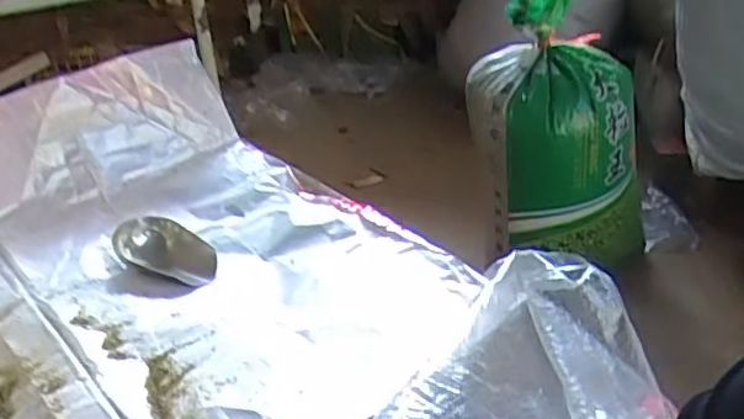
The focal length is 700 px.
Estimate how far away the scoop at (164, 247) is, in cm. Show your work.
Opposite edges: (116, 228), (217, 267)
Real size ~ 17.0 cm
Size in pixels = sqrt((217 - 116)**2 + (267 - 228)**2) = 108 px
Distance from the camera = focal length * real size / size in pixels = 700 * 17.0 / 108 = 110.2 cm
